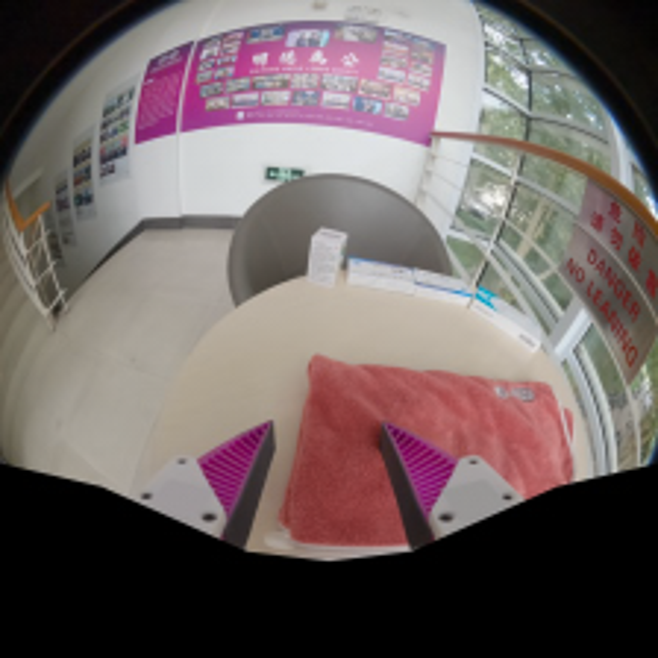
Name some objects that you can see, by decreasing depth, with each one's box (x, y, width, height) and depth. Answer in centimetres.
- green exit sign: [264, 167, 42, 15], 186.1 cm
- gray chair: [229, 173, 223, 133], 85.6 cm
- white box: [414, 267, 59, 39], 39.8 cm
- white box: [347, 258, 67, 36], 39.2 cm
- white box: [473, 288, 67, 64], 38.2 cm
- white box: [308, 229, 39, 59], 34.1 cm
- red towel: [279, 355, 294, 191], 15.0 cm

